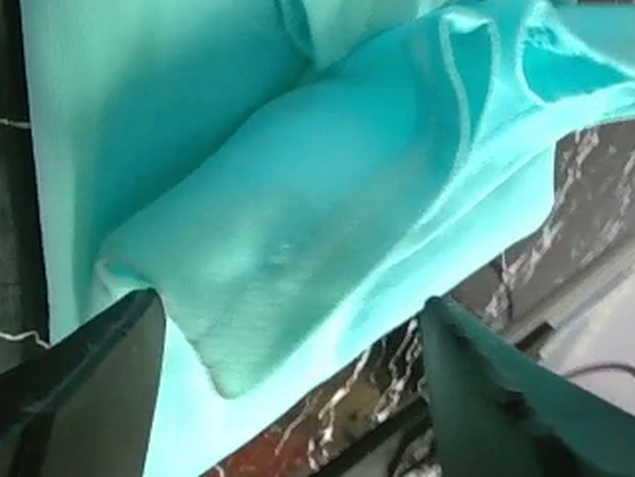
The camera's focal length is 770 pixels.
Could you estimate how far the spot at (x=186, y=258) is from the camera, in m?
Roughly 0.174 m from the viewpoint.
what is distance of the spot at (x=331, y=147) to the camera
In m, please.
Approximately 0.188 m.
how far away is the spot at (x=622, y=323) from the camera in this shot
In m, please.
Depth: 0.890 m.
How far away does the spot at (x=208, y=418) sit from the point where this was shot, in m?
Maybe 0.246 m.
